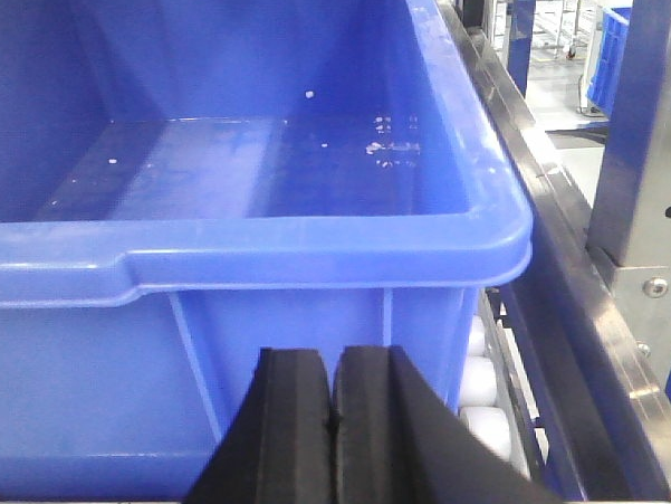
- the steel side rail at (576, 323) depth estimate: 32.7cm
- the spot at (433, 70) vs the spot at (351, 79) farther: the spot at (351, 79)
- the spot at (45, 446) depth (from camera): 23.3cm
- excess range of the spot at (266, 105) relative to the spot at (246, 361): 41.5cm
- lens-to-spot at (49, 47) distance: 51.3cm
- measured depth of the spot at (198, 103): 61.7cm
- Euclidean the steel side rail at (576, 323)–the spot at (266, 105): 41.5cm
